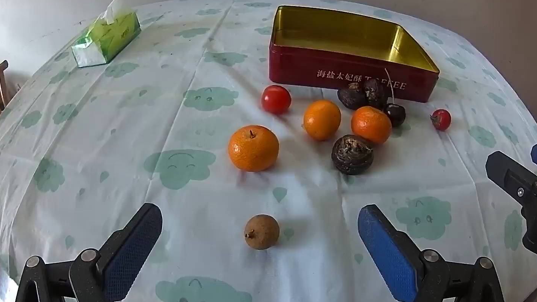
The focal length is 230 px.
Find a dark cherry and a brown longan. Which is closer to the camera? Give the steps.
Dark cherry: at (394, 114), depth ≈ 22.6 cm
Brown longan: at (261, 232), depth ≈ 14.5 cm
Depths: 14.5 < 22.6
Closer: brown longan
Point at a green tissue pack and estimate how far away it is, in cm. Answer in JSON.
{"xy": [107, 40], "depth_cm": 32.8}
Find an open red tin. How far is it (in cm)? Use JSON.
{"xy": [349, 74], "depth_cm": 25.9}
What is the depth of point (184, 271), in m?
0.142
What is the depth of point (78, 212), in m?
0.165
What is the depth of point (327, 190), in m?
0.186
